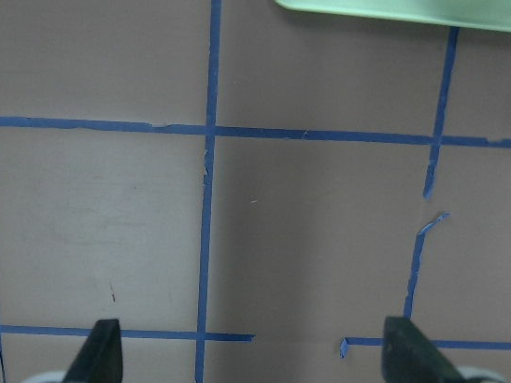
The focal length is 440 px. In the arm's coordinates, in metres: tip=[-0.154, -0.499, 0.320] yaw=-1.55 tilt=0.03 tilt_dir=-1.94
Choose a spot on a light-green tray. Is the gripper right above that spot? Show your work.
Light-green tray: pixel (487, 14)
Where the gripper would land: (228, 194)
Gap right in the image ~ 0.259 m
Gap up in the image ~ 0.175 m
Image right, in the arm's axes = (cos(yaw), sin(yaw)) = (cos(-1.55), sin(-1.55)) = (0.021, -1.000)
Image up, in the arm's axes = (-sin(yaw), cos(yaw)) = (1.000, 0.021)
Move = gap right * image right + gap up * image up = 0.259 * (0.021, -1.000) + 0.175 * (1.000, 0.021) = (0.180, -0.255) m
Target = tip + move = (-0.154, -0.499) + (0.180, -0.255) = (0.026, -0.754) m
Length of the move = sqrt(0.180**2 + (-0.255)**2) = 0.312 m
Lined up (within 0.02 m)? 0.312 >= 0.02, so no
